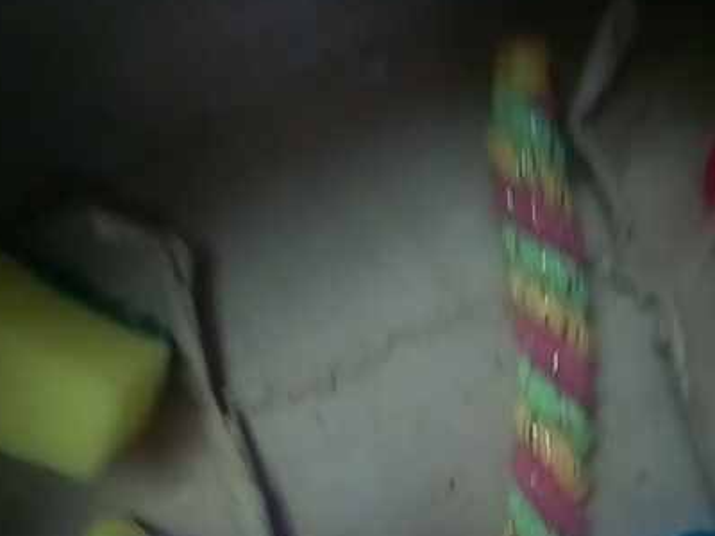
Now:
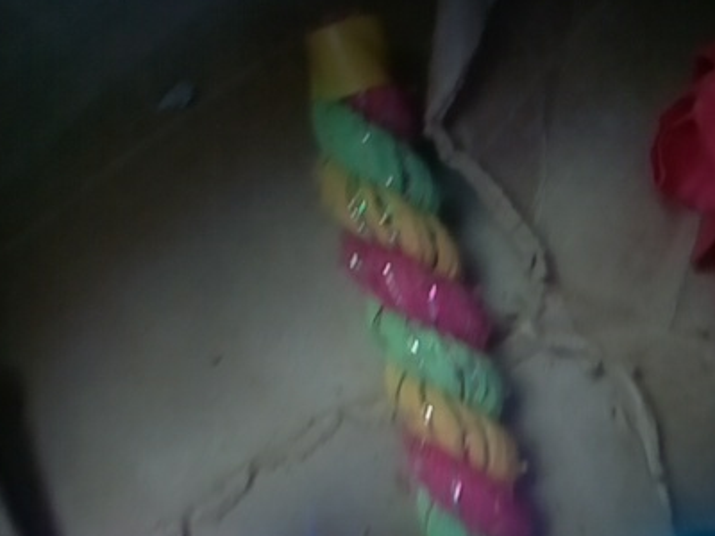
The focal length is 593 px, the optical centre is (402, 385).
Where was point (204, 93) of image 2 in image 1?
[394, 62]
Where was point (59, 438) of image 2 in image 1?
[238, 300]
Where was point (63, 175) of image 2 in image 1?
[273, 102]
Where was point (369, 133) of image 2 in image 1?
[531, 112]
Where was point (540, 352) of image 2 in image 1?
[609, 287]
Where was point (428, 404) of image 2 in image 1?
[540, 301]
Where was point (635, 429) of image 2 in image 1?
[667, 346]
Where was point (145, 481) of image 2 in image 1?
[304, 340]
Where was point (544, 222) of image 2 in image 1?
[625, 196]
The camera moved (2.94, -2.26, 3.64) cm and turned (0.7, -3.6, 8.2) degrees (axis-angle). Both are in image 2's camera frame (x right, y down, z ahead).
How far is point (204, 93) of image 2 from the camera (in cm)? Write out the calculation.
Same point in image 1: (394, 62)
Lens distortion: too large to triangulate
Depth by eye ≈ 9.8 cm
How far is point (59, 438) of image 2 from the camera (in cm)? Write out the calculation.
Same point in image 1: (238, 300)
Lens distortion: too large to triangulate
Depth by eye ≈ 10.4 cm
